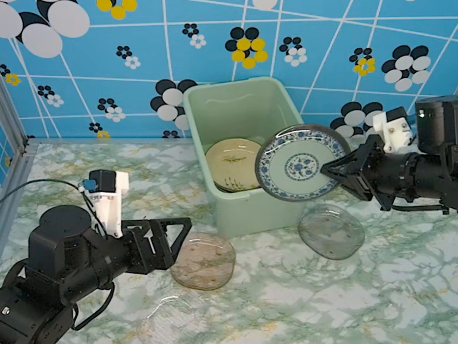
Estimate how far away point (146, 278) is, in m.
0.966
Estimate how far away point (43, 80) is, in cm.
111.4
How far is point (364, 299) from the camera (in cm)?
93.1
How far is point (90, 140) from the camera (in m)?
1.249
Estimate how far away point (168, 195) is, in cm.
111.3
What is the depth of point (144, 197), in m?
1.104
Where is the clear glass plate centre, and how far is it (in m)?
(175, 327), 0.898 m
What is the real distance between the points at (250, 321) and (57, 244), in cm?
55.6
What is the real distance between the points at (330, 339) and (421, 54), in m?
0.702
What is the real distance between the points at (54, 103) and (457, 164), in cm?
98.6
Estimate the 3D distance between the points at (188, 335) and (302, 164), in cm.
43.0
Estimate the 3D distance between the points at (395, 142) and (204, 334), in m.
0.522
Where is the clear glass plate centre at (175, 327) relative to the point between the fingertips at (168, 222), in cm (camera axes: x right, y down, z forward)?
-0.3, 23.6, 22.7
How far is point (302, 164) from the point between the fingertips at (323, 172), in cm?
3.6
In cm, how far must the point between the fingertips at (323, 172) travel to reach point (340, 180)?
5.9
